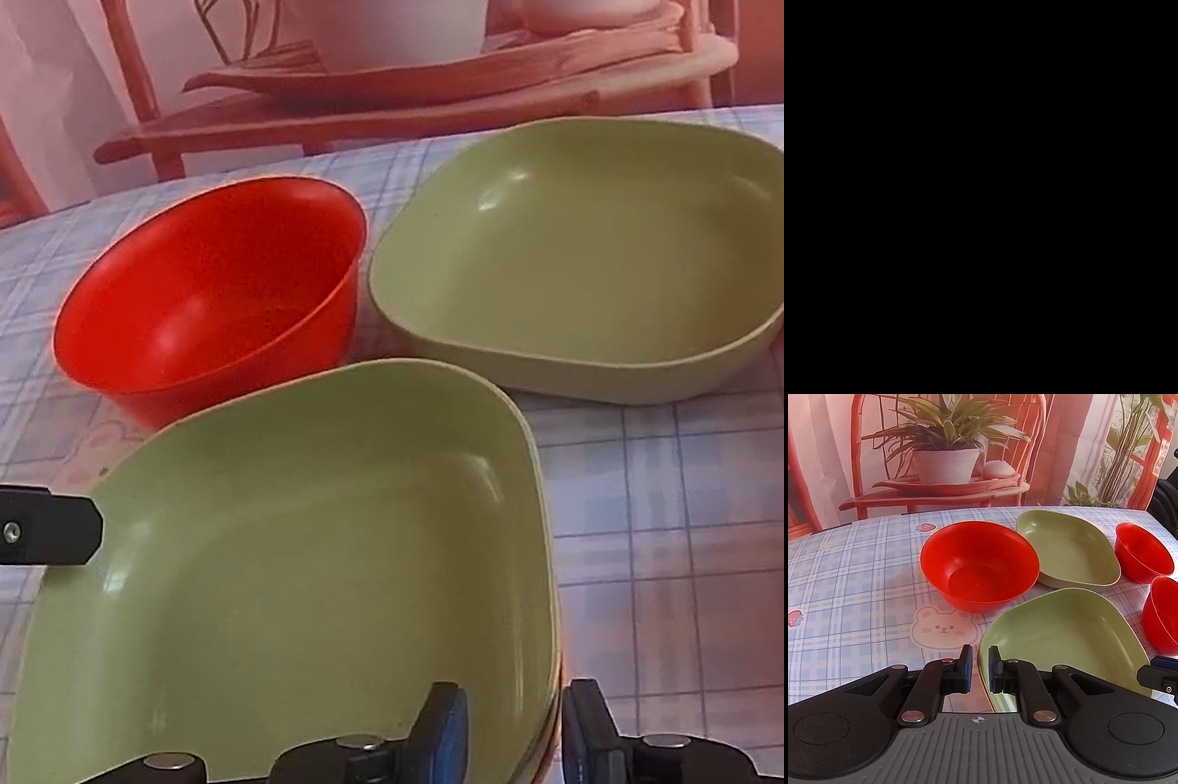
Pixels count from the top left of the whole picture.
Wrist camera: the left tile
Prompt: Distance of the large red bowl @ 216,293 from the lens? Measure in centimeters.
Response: Around 33.9cm

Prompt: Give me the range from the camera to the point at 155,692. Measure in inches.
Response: Around 7.6in

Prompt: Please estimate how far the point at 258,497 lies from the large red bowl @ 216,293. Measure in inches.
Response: Around 5.6in

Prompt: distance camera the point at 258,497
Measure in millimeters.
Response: Around 218mm

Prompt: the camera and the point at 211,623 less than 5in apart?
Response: No

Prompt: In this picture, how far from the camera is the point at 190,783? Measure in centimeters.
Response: Around 8.2cm

